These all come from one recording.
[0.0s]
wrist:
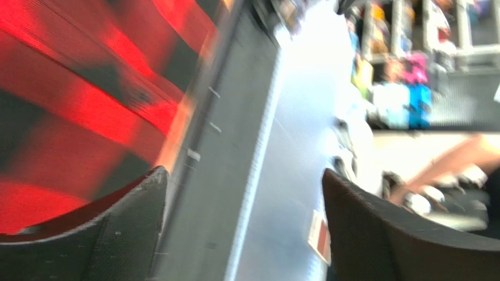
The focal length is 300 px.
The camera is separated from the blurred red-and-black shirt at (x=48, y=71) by 16.8 cm.
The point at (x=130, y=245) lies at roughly 10.1 cm from the camera.
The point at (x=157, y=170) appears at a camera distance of 13.5 cm.
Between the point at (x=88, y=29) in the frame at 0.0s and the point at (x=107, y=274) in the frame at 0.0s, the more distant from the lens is the point at (x=88, y=29) in the frame at 0.0s.
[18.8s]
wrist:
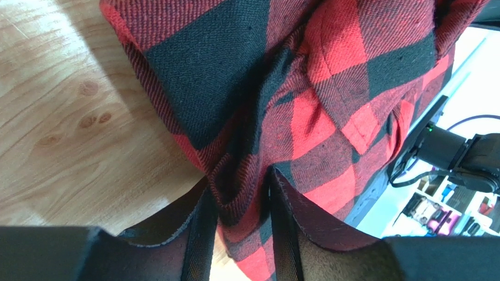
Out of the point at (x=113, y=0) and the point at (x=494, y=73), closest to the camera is the point at (x=113, y=0).
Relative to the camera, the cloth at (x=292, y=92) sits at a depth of 11.9 cm.
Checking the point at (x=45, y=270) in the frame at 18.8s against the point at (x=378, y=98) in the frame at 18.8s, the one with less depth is the point at (x=45, y=270) in the frame at 18.8s.
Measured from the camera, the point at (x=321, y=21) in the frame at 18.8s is 10.7 cm away.
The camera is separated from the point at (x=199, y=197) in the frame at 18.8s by 10.1 cm.
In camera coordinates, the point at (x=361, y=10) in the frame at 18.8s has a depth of 10.2 cm.
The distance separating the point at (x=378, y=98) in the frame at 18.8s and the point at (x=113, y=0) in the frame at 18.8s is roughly 11.1 cm.
